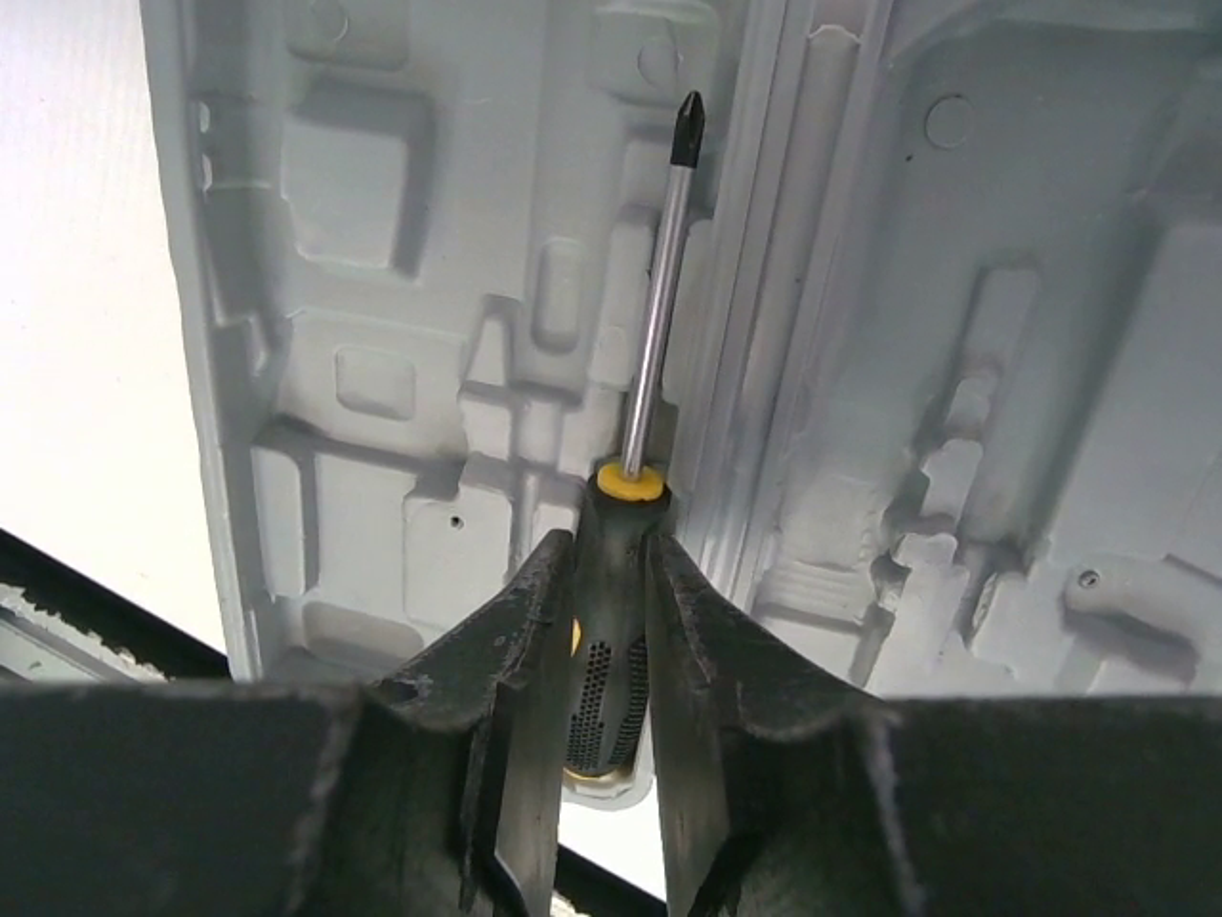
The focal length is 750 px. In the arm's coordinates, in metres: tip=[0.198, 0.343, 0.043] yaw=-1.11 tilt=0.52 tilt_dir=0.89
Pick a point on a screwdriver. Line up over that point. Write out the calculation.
Screwdriver: at (625, 501)
Where the gripper would land: (615, 525)
Gap right in the image: about 0.001 m
Gap up in the image: about 0.005 m
Image right, in the arm's axes = (cos(yaw), sin(yaw)) = (cos(-1.11), sin(-1.11)) = (0.445, -0.896)
Image up, in the arm's axes = (-sin(yaw), cos(yaw)) = (0.896, 0.445)
Move = gap right * image right + gap up * image up = 0.001 * (0.445, -0.896) + 0.005 * (0.896, 0.445) = (0.005, 0.001) m
Target = tip + move = (0.198, 0.343) + (0.005, 0.001) = (0.203, 0.344) m
Distance to move = sqrt(0.005^2 + 0.001^2) = 0.005 m
Already lined up (within 0.02 m)? 0.005 < 0.02, so yes
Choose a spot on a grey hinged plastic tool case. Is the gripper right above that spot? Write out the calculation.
Grey hinged plastic tool case: at (940, 438)
Where the gripper would land: (615, 525)
Gap right in the image: about 0.063 m
Gap up in the image: about 0.020 m
Image right, in the arm's axes = (cos(yaw), sin(yaw)) = (cos(-1.11), sin(-1.11)) = (0.445, -0.896)
Image up, in the arm's axes = (-sin(yaw), cos(yaw)) = (0.896, 0.445)
Move = gap right * image right + gap up * image up = 0.063 * (0.445, -0.896) + 0.020 * (0.896, 0.445) = (0.046, -0.048) m
Target = tip + move = (0.198, 0.343) + (0.046, -0.048) = (0.244, 0.295) m
Distance to move = sqrt(0.046^2 + (-0.048)^2) = 0.066 m
Lined up (within 0.02 m)? 0.066 >= 0.02, so no
